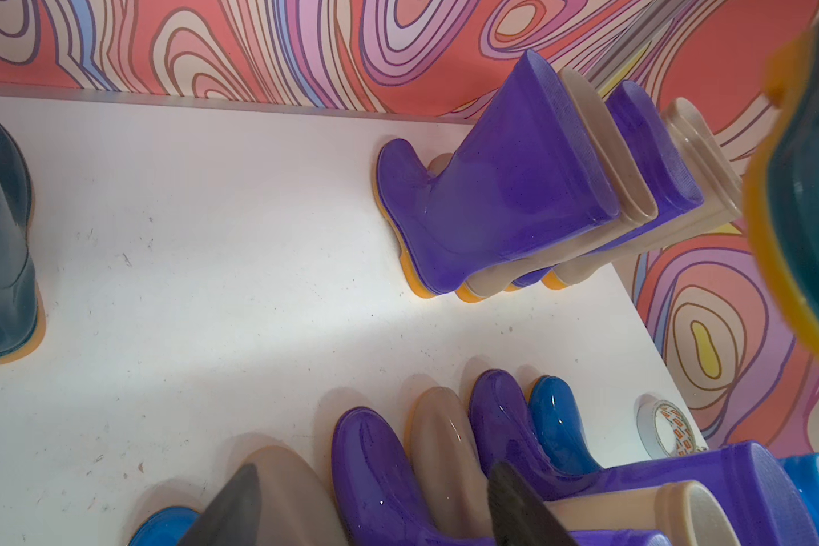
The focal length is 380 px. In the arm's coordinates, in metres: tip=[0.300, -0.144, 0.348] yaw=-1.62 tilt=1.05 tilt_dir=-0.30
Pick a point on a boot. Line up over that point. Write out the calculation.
Boot: pixel (522, 192)
Spot straight below the gripper: (232, 500)
Offset right in the image ≈ 0.205 m
Offset up in the image ≈ 0.244 m
Image right, in the arm's axes = (cos(yaw), sin(yaw)) = (cos(-1.62), sin(-1.62)) = (-0.049, -0.999)
Image up, in the arm's axes = (-sin(yaw), cos(yaw)) = (0.999, -0.049)
Move = offset right · image right + offset up · image up = 0.205 · (-0.049, -0.999) + 0.244 · (0.999, -0.049) = (0.234, -0.217) m
Target = tip + move = (0.300, -0.144) + (0.234, -0.217) = (0.534, -0.361) m
Distance to move = √(0.234² + (-0.217)²) = 0.319 m
Lined up before the move (within 0.02 m)? 0.319 ≥ 0.02, so no
